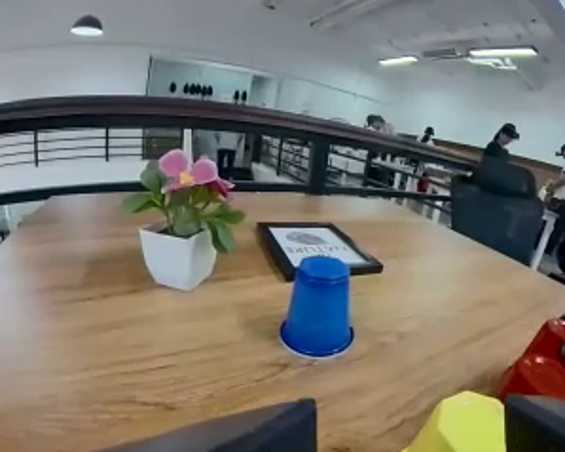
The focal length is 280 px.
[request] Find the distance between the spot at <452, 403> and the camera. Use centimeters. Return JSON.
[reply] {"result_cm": 10.6}
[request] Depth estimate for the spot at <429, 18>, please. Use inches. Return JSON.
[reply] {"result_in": 145.1}
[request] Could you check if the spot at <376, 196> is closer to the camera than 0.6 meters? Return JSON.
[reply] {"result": false}
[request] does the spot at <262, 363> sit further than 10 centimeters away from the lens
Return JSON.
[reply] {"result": true}
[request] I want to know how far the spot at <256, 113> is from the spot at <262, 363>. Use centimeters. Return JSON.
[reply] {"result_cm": 76.7}
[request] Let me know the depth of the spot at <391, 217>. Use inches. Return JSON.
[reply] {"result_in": 29.8}
